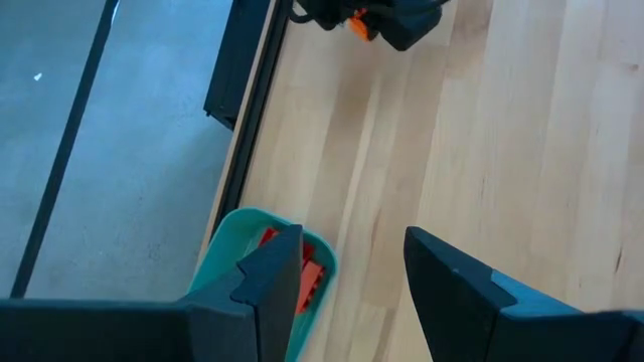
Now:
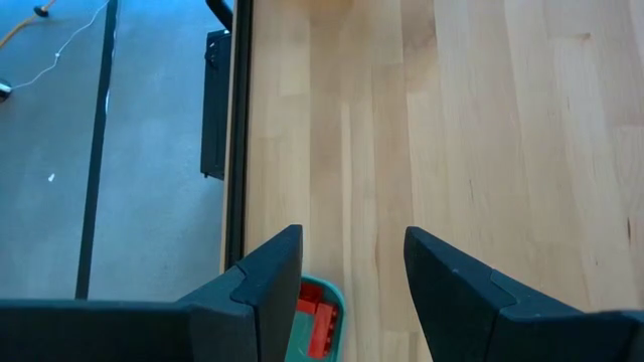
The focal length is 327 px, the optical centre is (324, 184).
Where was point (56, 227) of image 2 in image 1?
[34, 130]
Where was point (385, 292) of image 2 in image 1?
[375, 265]
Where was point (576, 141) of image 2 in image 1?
[594, 166]
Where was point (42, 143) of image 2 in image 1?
[35, 38]
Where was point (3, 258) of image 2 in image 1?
out of view
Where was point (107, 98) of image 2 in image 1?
[116, 7]
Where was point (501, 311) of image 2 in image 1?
on the gripper
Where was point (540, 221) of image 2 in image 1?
[540, 233]
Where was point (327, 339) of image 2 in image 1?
[308, 297]
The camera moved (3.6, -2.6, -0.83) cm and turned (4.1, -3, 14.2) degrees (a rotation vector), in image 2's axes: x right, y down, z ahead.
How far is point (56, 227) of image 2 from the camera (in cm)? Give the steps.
Match in image 1: (34, 130)
Lens distortion: small
Without the rotation = (34, 130) rotated by (-4.1, 3, -14.2) degrees = (62, 223)
Parallax in x = 62 - 56 = 6 px, too small to triangulate
Depth ~ 167.1 cm
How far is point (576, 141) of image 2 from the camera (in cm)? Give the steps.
Match in image 1: (594, 166)
Lens distortion: small
Without the rotation = (594, 166) rotated by (-4.1, 3, -14.2) degrees = (611, 119)
Parallax in x = 611 - 576 = 35 px
Pixels from centre = 611 - 324 = 287 px
Depth = (focal length * move right - pixels from centre * move ahead) / parallax = (327 * 3.6 - 287 * (-0.83)) / 35 = (1177.2 - (-238.21)) / 35 = 1415.41 / 35 = 40.4 cm
